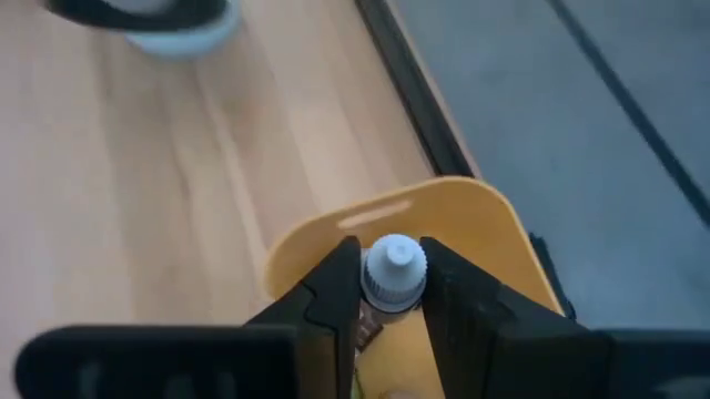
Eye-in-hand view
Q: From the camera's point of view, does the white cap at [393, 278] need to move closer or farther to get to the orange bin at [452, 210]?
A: farther
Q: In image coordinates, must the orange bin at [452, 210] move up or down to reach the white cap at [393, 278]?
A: down
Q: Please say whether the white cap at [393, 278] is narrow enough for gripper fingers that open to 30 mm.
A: Yes
